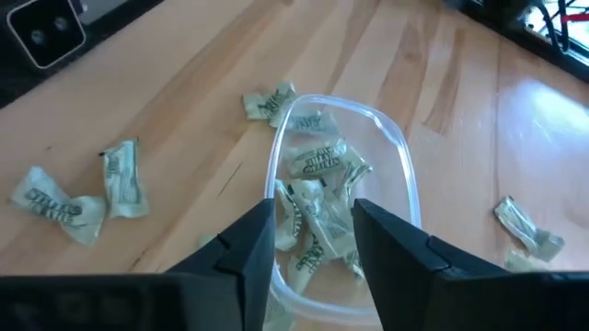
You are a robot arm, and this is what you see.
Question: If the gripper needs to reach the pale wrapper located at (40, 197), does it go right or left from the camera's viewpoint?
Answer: left

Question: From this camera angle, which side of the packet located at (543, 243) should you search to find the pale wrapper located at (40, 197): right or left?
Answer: left

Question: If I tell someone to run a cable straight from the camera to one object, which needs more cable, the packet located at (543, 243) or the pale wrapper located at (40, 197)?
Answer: the packet

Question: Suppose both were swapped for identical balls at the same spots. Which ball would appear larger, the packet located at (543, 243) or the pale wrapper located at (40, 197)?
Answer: the pale wrapper

